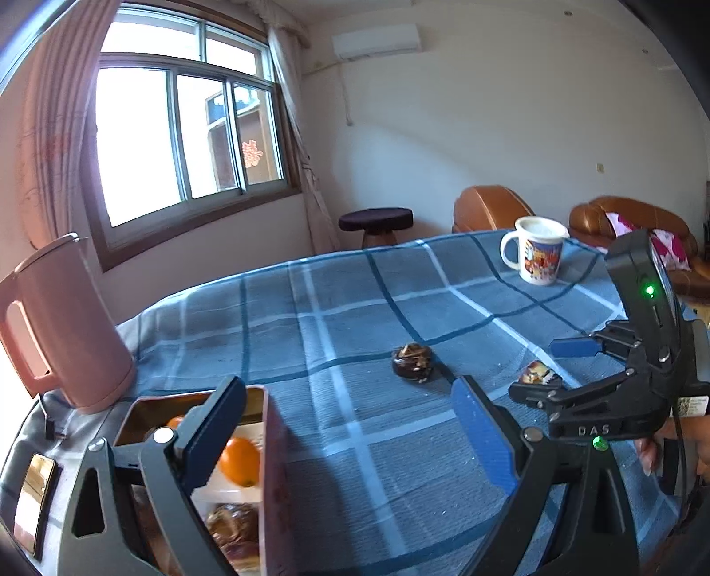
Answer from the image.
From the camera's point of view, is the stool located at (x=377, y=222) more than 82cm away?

yes

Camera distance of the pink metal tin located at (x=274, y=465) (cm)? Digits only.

15.1

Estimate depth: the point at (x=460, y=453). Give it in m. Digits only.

0.170

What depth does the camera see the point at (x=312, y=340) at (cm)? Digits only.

32.6

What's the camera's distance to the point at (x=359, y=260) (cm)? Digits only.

43.0

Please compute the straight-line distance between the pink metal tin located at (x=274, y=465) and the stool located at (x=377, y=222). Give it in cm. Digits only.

198.5

